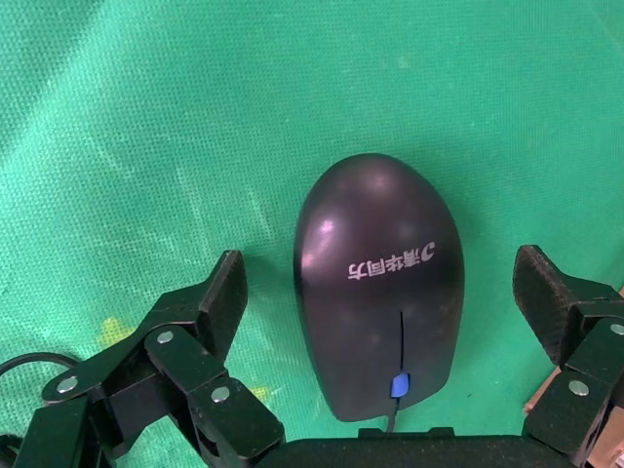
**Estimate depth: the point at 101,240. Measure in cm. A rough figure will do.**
14 cm

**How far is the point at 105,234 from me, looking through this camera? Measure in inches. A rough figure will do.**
5 in

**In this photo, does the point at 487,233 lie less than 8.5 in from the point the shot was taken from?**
Yes

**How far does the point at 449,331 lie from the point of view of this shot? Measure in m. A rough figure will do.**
0.15 m

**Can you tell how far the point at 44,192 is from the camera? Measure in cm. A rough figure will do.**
13 cm

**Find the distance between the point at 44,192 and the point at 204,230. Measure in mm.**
46 mm

